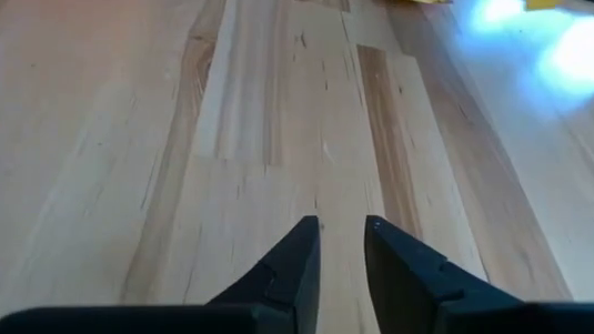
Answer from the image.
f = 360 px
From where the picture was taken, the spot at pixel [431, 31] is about 280 mm away.
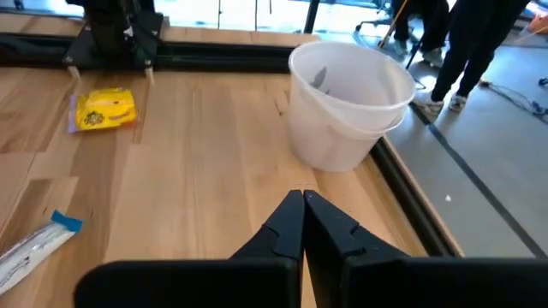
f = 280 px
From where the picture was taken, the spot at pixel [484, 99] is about 2388 mm away.
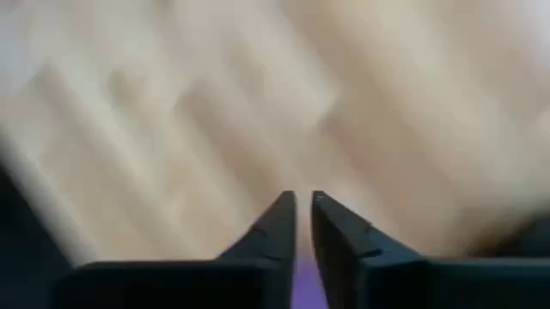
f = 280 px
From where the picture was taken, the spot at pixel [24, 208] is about 321 mm away.
